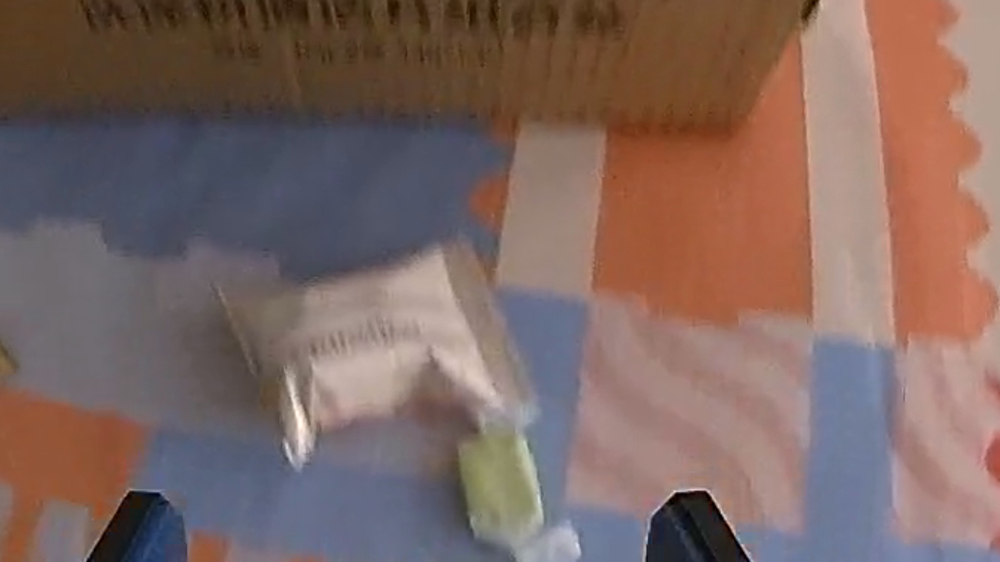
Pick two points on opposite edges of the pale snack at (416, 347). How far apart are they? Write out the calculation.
True size ≈ 6.1 cm
Opposite edges: (258, 381), (506, 329)
Apparent size = sqrt((506 - 258)^2 + (381 - 329)^2) = 253 px
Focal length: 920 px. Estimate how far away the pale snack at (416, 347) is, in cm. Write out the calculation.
Depth = focal length * true size / apparent size = 920 * 6.1 / 253 = 22.2 cm
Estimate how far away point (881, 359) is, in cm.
22.6
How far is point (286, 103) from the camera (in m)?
0.250
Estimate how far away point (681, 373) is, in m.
0.226
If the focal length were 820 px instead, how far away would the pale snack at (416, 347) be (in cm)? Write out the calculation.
Depth = focal length * true size / apparent size = 820 * 6.1 / 253 = 19.8 cm
